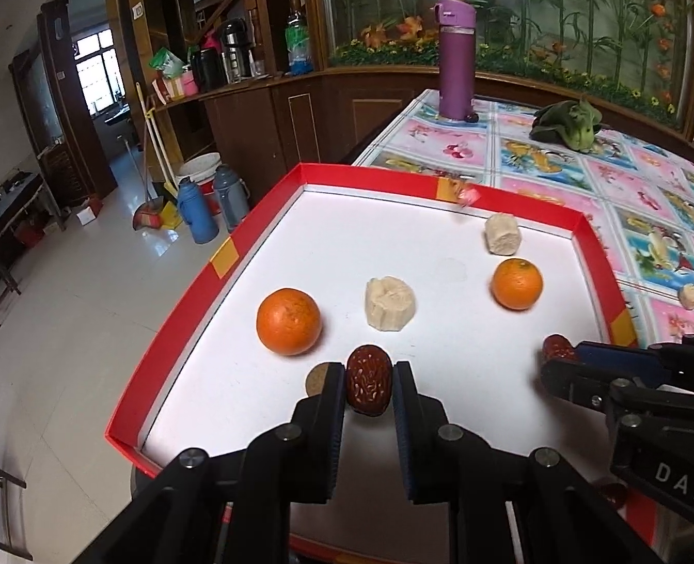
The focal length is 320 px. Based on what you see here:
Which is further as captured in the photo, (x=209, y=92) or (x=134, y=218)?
(x=134, y=218)

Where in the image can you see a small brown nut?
(316, 380)

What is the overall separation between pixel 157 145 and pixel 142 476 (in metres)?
2.001

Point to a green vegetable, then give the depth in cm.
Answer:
[569,126], 34.8 cm

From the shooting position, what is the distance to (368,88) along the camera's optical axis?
1.168 meters

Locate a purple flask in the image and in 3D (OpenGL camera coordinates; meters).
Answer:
[455,59], at (0.165, 0.356, -0.390)

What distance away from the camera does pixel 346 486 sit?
11.6cm

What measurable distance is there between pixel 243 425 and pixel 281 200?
17.4 cm

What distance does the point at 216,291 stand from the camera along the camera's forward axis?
0.187 metres

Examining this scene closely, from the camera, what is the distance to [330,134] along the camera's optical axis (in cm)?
139.7

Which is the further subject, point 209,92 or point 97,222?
point 97,222

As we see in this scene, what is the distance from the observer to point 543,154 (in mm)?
356

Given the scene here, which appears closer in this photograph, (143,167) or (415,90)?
(415,90)

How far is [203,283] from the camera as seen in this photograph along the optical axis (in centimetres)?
17.8

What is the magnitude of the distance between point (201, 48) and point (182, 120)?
46.9 cm

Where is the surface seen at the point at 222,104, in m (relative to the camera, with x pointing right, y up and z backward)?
(-0.601, 0.844, -1.254)

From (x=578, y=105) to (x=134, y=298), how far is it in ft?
5.788

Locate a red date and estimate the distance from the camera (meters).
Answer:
(367, 379), 0.112 meters

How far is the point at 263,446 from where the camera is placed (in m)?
0.069

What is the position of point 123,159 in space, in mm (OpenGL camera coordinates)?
(-2633, 1443, -2827)

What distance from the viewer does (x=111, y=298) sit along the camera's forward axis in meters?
1.362
